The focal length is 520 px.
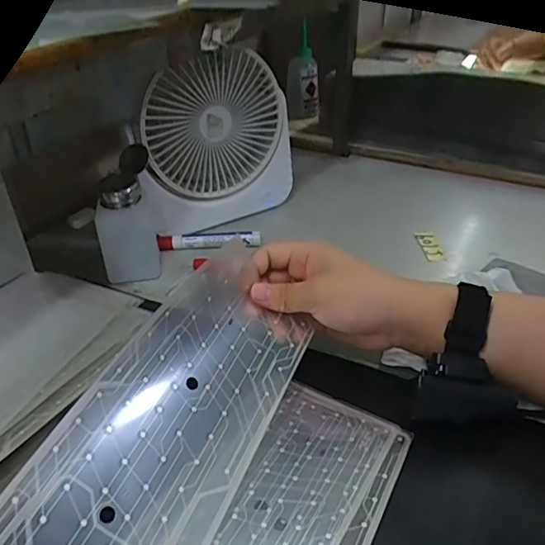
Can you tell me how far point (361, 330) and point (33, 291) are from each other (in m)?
0.297

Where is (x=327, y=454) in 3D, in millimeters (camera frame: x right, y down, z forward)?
(38, 126, 357)

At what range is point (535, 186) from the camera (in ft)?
2.329

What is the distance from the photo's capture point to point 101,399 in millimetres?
309

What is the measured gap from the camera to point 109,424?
307mm

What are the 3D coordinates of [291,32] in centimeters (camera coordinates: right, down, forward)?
(3.1, -40.6, 87.4)

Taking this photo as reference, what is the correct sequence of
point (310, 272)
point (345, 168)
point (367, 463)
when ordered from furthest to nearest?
point (345, 168), point (310, 272), point (367, 463)

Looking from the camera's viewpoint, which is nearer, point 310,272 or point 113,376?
point 113,376

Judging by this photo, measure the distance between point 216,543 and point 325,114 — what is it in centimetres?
67.2

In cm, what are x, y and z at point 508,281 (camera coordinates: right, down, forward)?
(20.8, 0.8, 45.6)

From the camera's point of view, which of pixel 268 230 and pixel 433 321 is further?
pixel 268 230

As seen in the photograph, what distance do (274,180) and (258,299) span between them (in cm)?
26.6

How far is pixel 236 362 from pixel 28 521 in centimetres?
15.9

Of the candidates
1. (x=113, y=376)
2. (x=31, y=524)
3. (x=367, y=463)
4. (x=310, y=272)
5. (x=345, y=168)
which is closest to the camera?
(x=31, y=524)

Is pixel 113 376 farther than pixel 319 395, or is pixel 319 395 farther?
pixel 319 395

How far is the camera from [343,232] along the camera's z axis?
649 mm

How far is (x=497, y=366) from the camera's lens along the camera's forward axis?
361mm

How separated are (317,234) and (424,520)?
40.2 centimetres

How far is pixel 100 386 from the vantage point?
310 millimetres

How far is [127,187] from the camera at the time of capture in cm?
49.6

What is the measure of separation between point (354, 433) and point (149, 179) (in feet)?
1.124

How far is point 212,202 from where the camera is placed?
1.966 ft

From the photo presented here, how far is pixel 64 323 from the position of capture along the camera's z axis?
0.421m
